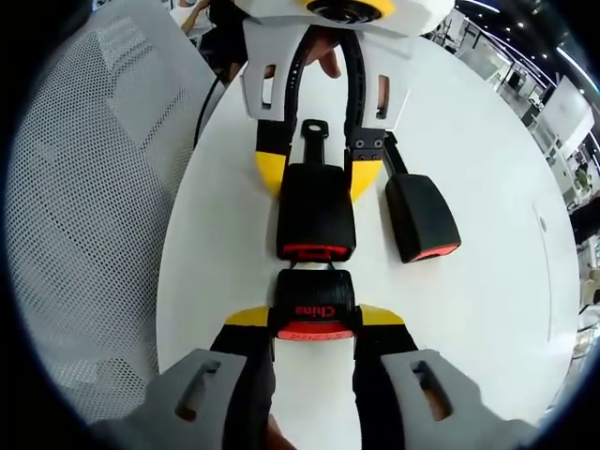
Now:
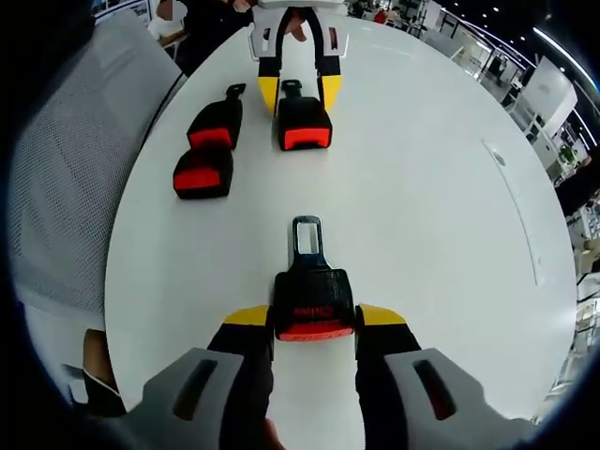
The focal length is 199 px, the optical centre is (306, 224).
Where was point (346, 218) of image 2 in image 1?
[447, 337]
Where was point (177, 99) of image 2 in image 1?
[215, 122]
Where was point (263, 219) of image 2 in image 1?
hidden
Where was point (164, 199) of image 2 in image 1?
hidden
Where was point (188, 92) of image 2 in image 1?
[231, 112]
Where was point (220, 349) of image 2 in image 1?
on the gripper
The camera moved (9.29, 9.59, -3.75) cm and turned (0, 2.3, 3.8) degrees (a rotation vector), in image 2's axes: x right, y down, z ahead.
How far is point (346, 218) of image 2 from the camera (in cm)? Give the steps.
Match in image 1: (447, 337)
Lens distortion: too large to triangulate
Depth ≈ 16.2 cm
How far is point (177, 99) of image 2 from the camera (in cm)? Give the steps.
Match in image 1: (215, 122)
Lens distortion: too large to triangulate
Depth ≈ 23.3 cm
